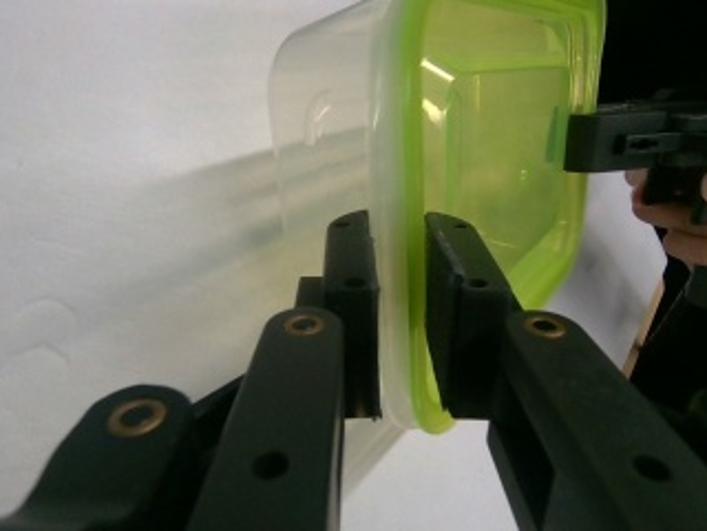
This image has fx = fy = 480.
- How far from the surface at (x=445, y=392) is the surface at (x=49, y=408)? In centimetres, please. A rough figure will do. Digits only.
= 9
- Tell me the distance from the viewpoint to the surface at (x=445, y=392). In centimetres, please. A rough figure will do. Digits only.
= 9
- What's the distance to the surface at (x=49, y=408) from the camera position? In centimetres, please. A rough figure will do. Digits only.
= 10
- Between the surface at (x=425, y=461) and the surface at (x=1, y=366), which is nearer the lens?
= surface at (x=1, y=366)
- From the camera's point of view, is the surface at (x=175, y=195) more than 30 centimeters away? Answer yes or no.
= No
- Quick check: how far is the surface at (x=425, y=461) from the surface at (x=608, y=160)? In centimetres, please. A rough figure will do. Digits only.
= 14
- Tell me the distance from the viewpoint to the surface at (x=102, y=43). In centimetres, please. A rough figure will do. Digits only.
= 14
